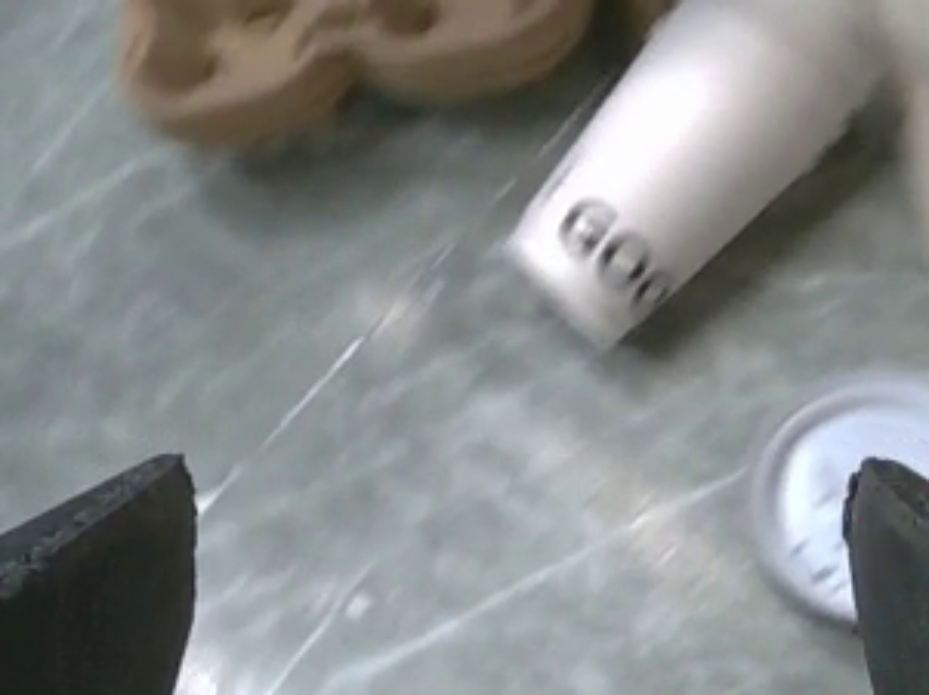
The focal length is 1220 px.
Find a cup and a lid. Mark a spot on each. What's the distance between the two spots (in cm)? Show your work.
Cup: at (751, 78), depth ≈ 46.2 cm
Lid: at (874, 418), depth ≈ 44.9 cm
Gap in the image plane ≈ 13.6 cm
Depth gap = 46.2 - 44.9 = 1.3 cm
Distance = sqrt(gap in the image plane^2 + depth gap^2) = sqrt(13.6^2 + 1.3^2) = 13.7 cm
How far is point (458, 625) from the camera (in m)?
0.48
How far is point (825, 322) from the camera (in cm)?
50.0
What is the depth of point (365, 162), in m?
0.58
